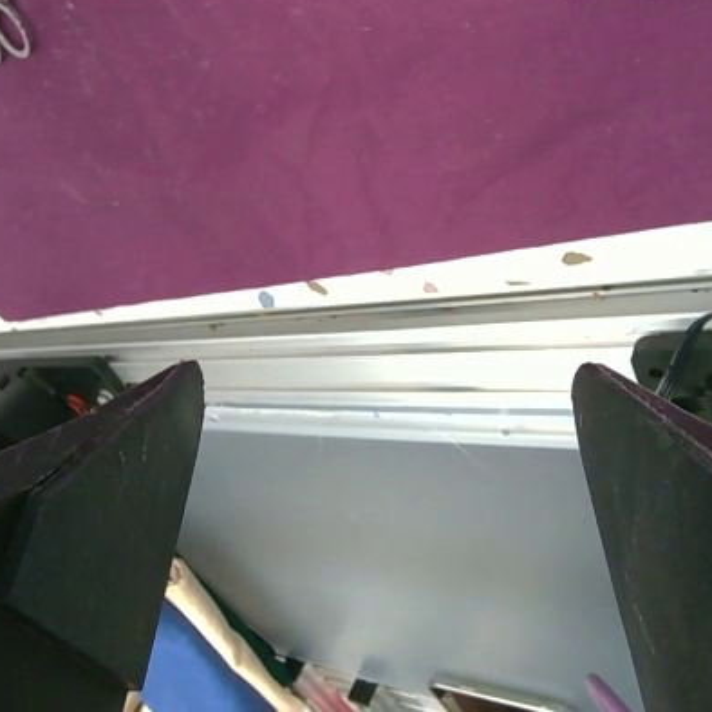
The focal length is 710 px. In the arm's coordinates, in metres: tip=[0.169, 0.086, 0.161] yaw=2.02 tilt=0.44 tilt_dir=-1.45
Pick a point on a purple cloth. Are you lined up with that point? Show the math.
Purple cloth: at (550, 42)
Going straight down, the gripper lands at: (566, 77)
Error right in the image ~ -0.008 m
Error up in the image ~ 0.012 m
Image right, in the arm's axes = (cos(yaw), sin(yaw)) = (cos(2.02), sin(2.02)) = (-0.434, 0.901)
Image up, in the arm's axes = (-sin(yaw), cos(yaw)) = (-0.901, -0.434)
Move = error right * image right + error up * image up = -0.008 * (-0.434, 0.901) + 0.012 * (-0.901, -0.434) = (-0.007, -0.012) m
New position = tip + move = (0.169, 0.086) + (-0.007, -0.012) = (0.162, 0.074) m
Distance to move = sqrt((-0.007)**2 + (-0.012)**2) = 0.014 m
Lined up (within 0.02 m)? 0.014 < 0.02, so yes
